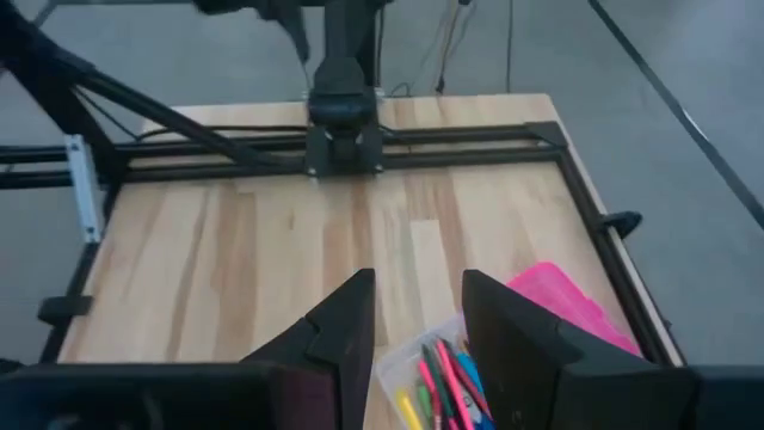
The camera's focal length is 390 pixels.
(1) lateral/vertical alignment correction for the pens at pixel (442, 387)
Solution: 5.8cm right, 28.1cm down
(2) After going 32cm forward, am I still short of the pens at pixel (442, 387)? (yes/no)
Solution: no
